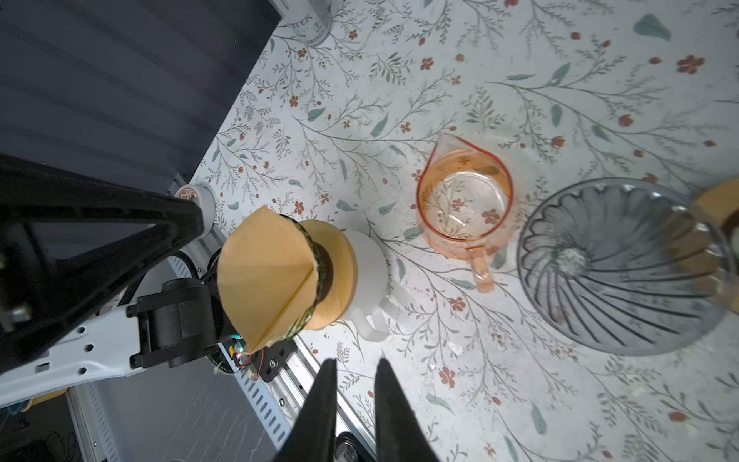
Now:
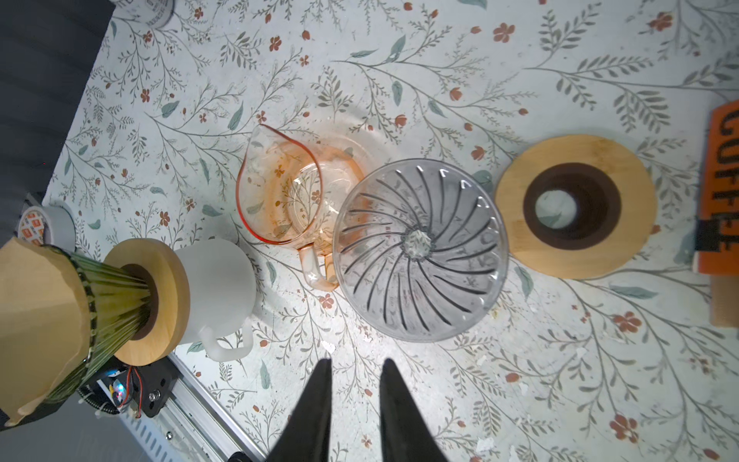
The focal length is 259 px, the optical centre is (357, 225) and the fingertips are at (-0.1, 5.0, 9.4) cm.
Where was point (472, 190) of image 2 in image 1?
[684, 217]
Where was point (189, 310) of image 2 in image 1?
[355, 289]
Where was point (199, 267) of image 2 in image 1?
[358, 253]
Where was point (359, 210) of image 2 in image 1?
[544, 220]
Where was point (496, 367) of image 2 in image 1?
[656, 402]
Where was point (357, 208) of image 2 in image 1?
[543, 218]
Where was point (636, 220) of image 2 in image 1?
out of view
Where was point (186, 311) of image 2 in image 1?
[354, 290]
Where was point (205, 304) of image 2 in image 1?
[359, 287]
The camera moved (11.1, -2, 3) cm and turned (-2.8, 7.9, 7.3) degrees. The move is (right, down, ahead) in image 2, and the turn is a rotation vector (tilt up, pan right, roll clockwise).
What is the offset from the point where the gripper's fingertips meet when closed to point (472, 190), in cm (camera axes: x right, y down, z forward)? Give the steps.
In image 1: (684, 217)
Lens distortion: small
With the camera's turn undone = (684, 217) rotated by (2.8, -7.9, -7.3) degrees = (603, 172)
Parallax in x = 603 − 472 = 131 px
Pixels from centre = 603 − 357 = 246 px
Depth = (focal length × move right − pixels from centre × move ahead) / parallax = (259 × 11.1 − 246 × 3) / 131 = (2874.9 − 738) / 131 = 2136.9 / 131 = 16.3 cm
Right of the camera ≈ 7.3 cm
Down from the camera ≈ -2.0 cm
From the fingertips = (right, down, depth) − fingertips = (7.3, -2.0, 16.3) − (-0.1, 5.0, 9.4) = (7.4, -7.0, 6.9) cm
Between the fingers? no
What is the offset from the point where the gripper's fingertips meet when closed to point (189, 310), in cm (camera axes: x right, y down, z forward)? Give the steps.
In image 1: (355, 289)
Lens distortion: small
With the camera's turn undone = (355, 289) rotated by (2.8, -7.9, -7.3) degrees = (327, 278)
Parallax in x = 327 − 189 = 138 px
Pixels from centre = 327 − 357 = -30 px
Depth = (focal length × move right − pixels from centre × move ahead) / parallax = (259 × 11.1 − (-30) × 3) / 138 = (2874.9 − (-90)) / 138 = 2964.9 / 138 = 21.5 cm
Right of the camera ≈ -13.9 cm
Down from the camera ≈ 6.6 cm
From the fingertips = (right, down, depth) − fingertips = (-13.9, 6.6, 21.5) − (-0.1, 5.0, 9.4) = (-13.8, 1.6, 12.1) cm
Between the fingers? no
